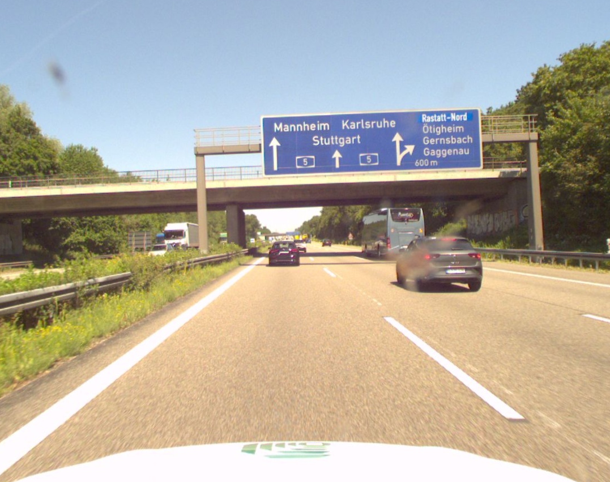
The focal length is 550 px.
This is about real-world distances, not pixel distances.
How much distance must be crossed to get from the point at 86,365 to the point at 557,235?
116 ft

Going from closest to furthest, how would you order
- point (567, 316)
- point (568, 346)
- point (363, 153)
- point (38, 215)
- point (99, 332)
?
1. point (568, 346)
2. point (99, 332)
3. point (567, 316)
4. point (363, 153)
5. point (38, 215)

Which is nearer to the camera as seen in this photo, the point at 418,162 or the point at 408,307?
the point at 408,307

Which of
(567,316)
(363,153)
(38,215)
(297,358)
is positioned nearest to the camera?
(297,358)

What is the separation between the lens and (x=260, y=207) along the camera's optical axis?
5647 cm

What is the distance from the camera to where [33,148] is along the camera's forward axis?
62.7 meters

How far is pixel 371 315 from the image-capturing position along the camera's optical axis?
35.7 ft

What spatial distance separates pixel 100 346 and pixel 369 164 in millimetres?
25144

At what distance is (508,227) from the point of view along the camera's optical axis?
49767mm

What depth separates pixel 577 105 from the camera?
34.3 meters

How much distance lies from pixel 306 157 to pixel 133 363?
83.5 feet

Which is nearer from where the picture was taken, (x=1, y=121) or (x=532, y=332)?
(x=532, y=332)

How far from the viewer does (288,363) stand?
6.73m

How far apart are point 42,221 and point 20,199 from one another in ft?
64.7

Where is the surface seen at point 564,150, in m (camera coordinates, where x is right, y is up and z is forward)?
(15.80, 5.49, 34.49)

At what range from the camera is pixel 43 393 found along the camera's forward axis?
5.44 metres

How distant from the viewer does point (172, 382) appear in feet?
19.3

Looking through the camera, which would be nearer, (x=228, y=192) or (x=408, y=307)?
(x=408, y=307)

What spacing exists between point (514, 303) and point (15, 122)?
216 ft

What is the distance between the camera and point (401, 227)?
3523cm

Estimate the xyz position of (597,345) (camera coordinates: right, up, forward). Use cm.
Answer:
(397, -140, 774)

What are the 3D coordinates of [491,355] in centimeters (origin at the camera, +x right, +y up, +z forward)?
(235, -144, 714)

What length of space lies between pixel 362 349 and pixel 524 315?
452cm
